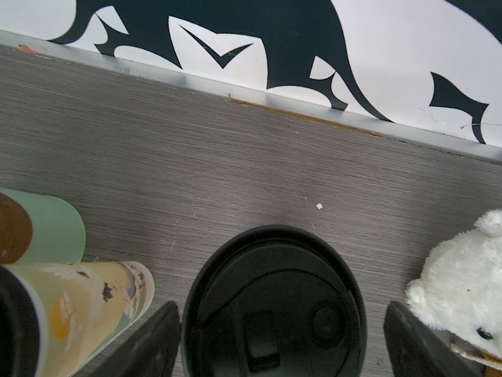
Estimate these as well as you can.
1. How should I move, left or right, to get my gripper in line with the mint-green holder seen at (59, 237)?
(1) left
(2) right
(1) left
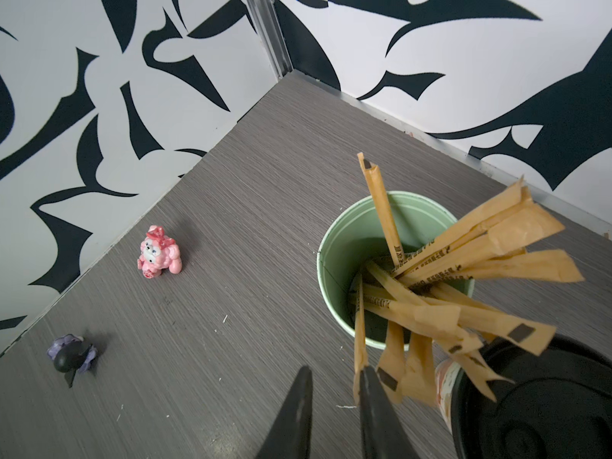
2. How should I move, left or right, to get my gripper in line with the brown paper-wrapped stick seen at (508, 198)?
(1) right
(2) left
(1) right
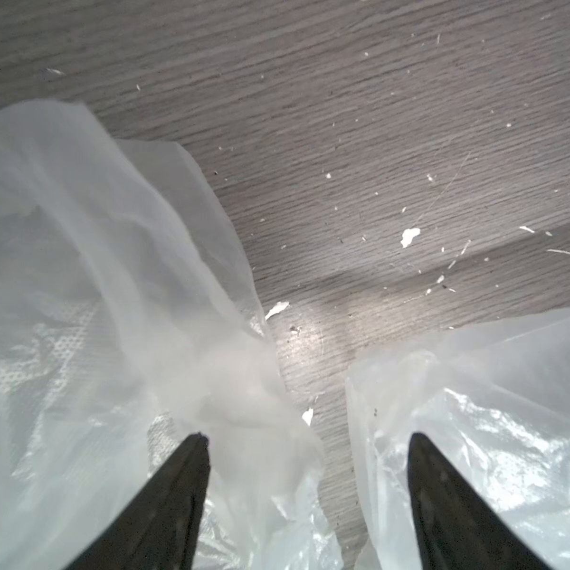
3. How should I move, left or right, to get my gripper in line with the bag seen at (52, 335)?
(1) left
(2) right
(1) left
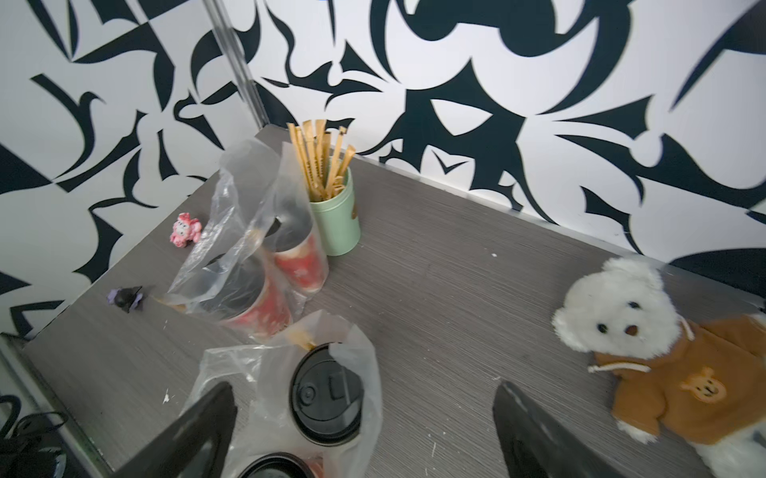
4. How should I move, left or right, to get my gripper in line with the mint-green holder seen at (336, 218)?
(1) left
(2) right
(1) left
